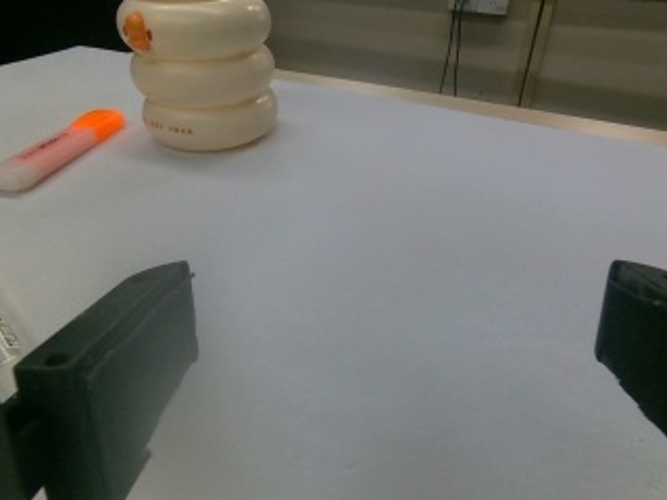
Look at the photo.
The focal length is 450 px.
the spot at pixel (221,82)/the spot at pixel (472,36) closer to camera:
the spot at pixel (221,82)
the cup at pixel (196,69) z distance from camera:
0.300 m
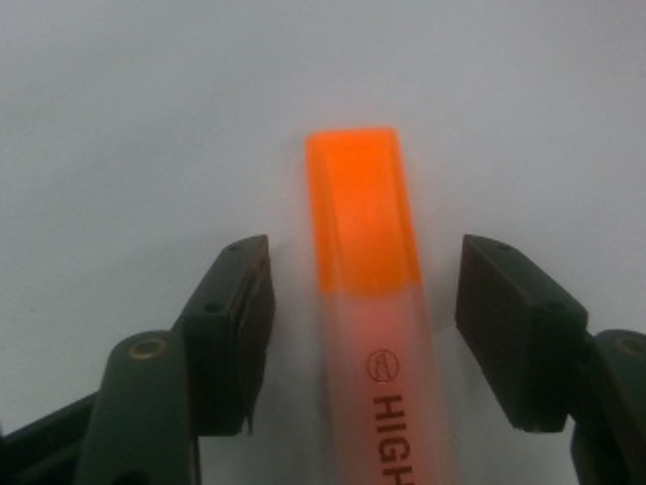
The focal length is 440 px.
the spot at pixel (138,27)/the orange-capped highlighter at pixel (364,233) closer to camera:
the orange-capped highlighter at pixel (364,233)
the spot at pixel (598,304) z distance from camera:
0.113 m
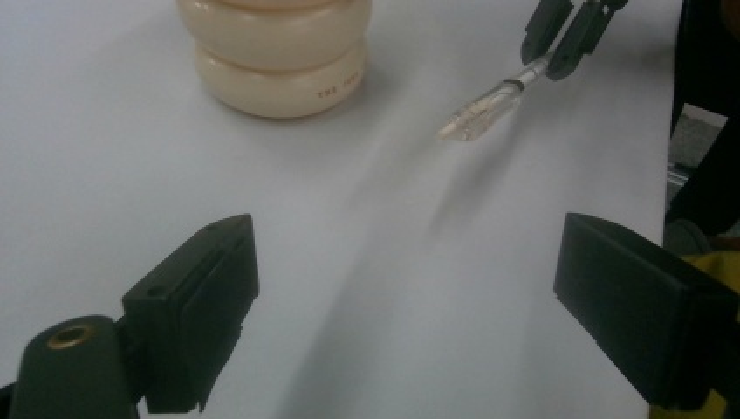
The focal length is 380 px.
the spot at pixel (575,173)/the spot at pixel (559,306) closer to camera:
the spot at pixel (559,306)
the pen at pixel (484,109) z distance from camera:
0.178 m
